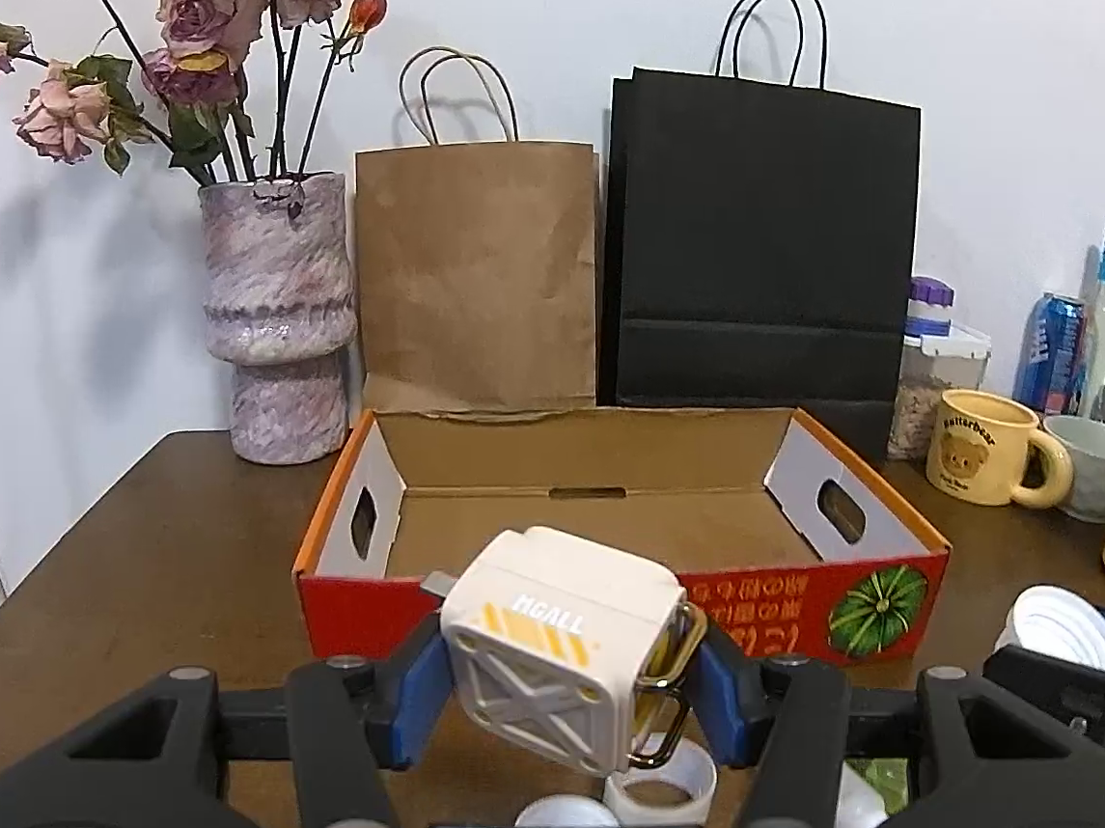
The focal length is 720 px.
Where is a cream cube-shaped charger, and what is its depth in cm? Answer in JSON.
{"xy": [561, 648], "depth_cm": 12.8}
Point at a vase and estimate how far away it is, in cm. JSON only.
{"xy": [281, 319], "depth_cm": 53.1}
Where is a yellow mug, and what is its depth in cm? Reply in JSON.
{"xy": [985, 450], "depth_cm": 54.1}
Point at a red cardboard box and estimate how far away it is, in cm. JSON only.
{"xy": [768, 609], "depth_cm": 33.8}
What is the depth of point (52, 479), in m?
0.693
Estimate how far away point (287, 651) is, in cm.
36.4
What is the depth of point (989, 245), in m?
0.674
